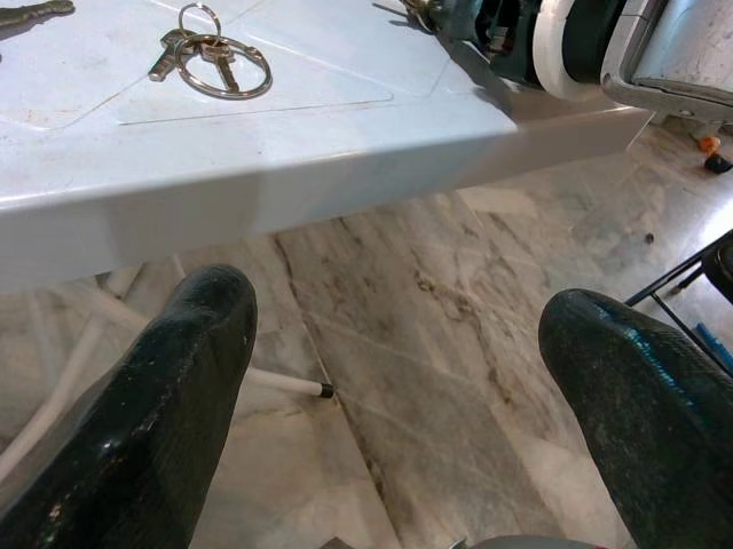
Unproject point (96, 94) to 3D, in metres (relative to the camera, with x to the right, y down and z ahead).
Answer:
(-0.108, -0.071, 0.180)

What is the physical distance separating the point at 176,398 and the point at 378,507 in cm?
84.7

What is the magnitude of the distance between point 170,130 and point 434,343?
890 mm

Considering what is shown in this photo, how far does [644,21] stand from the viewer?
180mm

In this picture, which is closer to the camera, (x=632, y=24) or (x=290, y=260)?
(x=632, y=24)

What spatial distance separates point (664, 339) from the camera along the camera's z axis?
0.236ft

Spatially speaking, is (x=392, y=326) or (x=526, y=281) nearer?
(x=392, y=326)

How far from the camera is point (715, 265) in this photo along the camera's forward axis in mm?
986

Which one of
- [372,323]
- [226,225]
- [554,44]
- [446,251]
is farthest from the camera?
[446,251]

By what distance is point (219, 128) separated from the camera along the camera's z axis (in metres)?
0.185

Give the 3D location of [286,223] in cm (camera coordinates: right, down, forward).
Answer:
(-3.5, -2.2, 19.4)

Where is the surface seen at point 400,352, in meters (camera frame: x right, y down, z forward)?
(0.061, 0.162, 0.978)

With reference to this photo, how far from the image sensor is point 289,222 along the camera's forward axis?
194 mm

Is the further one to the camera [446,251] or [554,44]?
[446,251]

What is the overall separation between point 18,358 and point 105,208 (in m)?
0.860

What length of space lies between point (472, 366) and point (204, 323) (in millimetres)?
990

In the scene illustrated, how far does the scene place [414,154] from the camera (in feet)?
0.685

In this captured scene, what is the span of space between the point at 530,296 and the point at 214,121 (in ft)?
3.658

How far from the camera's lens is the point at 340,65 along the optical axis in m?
0.244

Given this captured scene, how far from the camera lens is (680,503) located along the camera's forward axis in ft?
0.206

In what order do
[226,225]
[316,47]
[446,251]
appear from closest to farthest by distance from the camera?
[226,225], [316,47], [446,251]

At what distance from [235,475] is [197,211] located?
29.19 inches

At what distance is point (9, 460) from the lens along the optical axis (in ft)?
2.158
